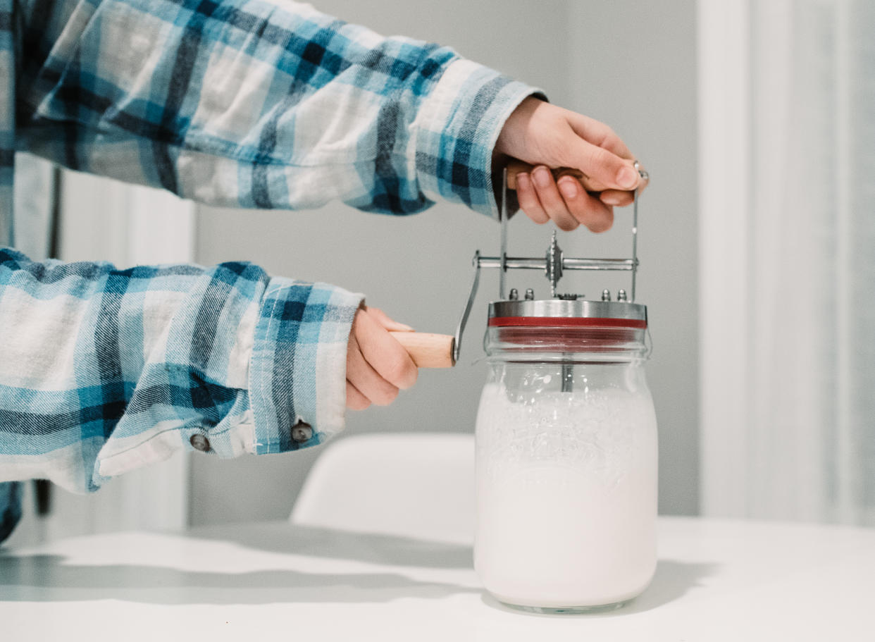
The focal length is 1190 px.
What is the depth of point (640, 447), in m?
0.747
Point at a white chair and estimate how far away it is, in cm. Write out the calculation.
Pixel: (394, 487)
Endpoints: (301, 489), (473, 483)
Apparent size = sqrt((473 - 301)^2 + (489 - 483)^2) = 172 px
Actual size ≈ 20.9 cm
Distance = focal length * actual size / apparent size = 1190 * 20.9 / 172 = 144.6 cm
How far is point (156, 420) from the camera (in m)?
0.754
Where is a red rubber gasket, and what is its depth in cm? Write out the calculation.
Pixel: (564, 321)
Endpoints: (489, 320), (647, 323)
Apparent size = sqrt((647 - 489)^2 + (323 - 320)^2) = 158 px
Actual size ≈ 9.8 cm
Distance = focal length * actual size / apparent size = 1190 * 9.8 / 158 = 73.8 cm
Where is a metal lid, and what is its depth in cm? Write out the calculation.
Pixel: (568, 314)
Endpoints: (489, 313), (647, 314)
Apparent size = sqrt((647 - 489)^2 + (314 - 313)^2) = 158 px
Actual size ≈ 9.8 cm
Distance = focal length * actual size / apparent size = 1190 * 9.8 / 158 = 73.8 cm
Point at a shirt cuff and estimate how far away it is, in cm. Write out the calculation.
Pixel: (300, 363)
Endpoints: (284, 451), (313, 283)
Apparent size = sqrt((313 - 284)^2 + (451 - 283)^2) = 170 px
Actual size ≈ 10.6 cm
Distance = focal length * actual size / apparent size = 1190 * 10.6 / 170 = 74.2 cm
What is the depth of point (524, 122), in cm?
84.4
